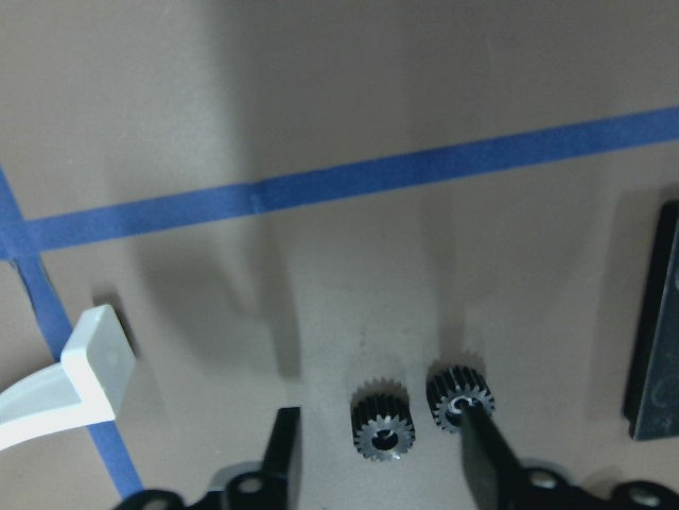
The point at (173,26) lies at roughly 12.6 cm from the camera.
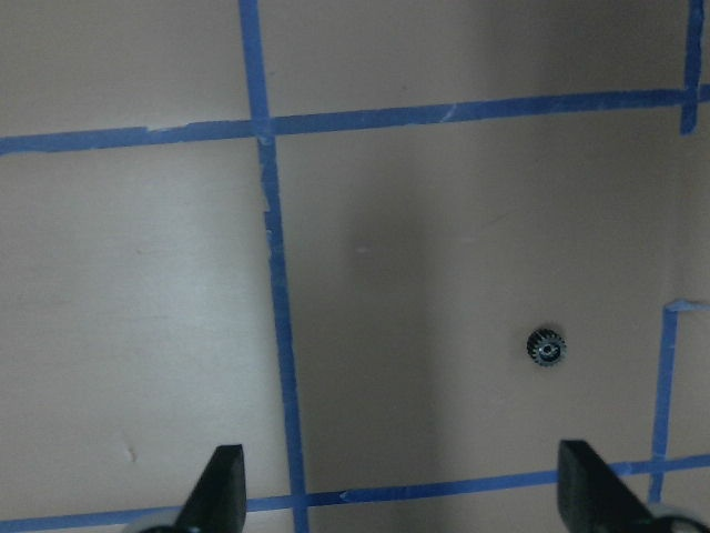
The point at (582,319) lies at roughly 32.1 cm from the camera.
